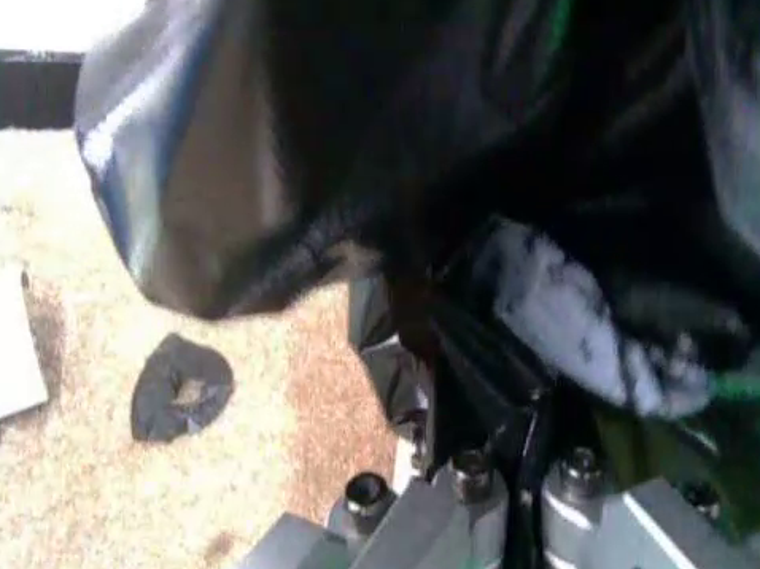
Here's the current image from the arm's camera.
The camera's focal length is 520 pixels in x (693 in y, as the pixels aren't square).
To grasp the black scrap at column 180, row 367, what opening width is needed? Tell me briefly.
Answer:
About 2.2 inches.
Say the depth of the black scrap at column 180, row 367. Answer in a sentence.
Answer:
I'd estimate 13.9 inches.
